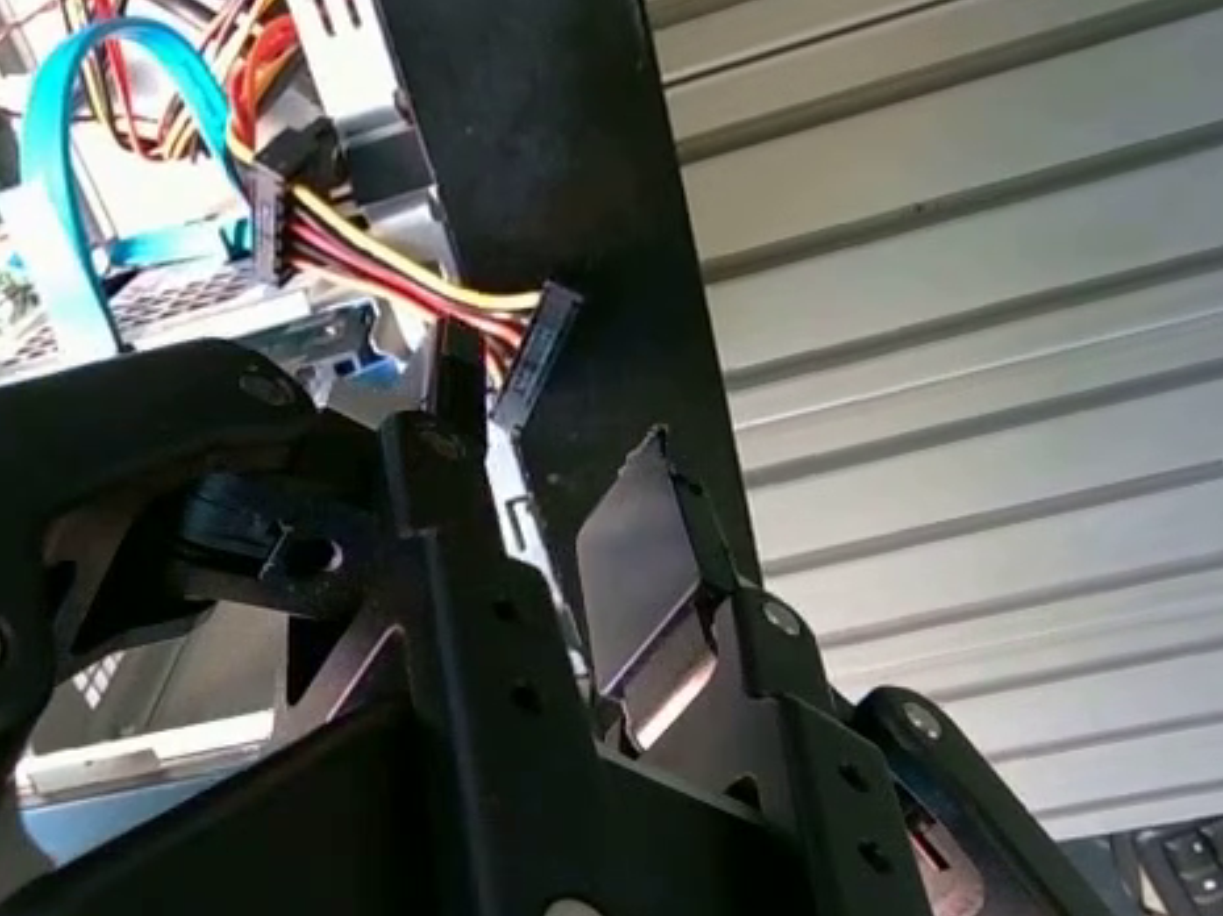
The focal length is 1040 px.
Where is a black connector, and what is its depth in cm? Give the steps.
Location: (537, 359)
Endpoints: (504, 429), (567, 287)
Apparent size = √((567 - 504)² + (429 - 287)²) = 155 px
Physical size ≈ 2.3 cm
Distance = focal length × physical size / apparent size = 1040 × 2.3 / 155 = 15.4 cm
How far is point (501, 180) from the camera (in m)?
0.152
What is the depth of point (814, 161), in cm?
31.6
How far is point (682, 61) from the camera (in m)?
0.304
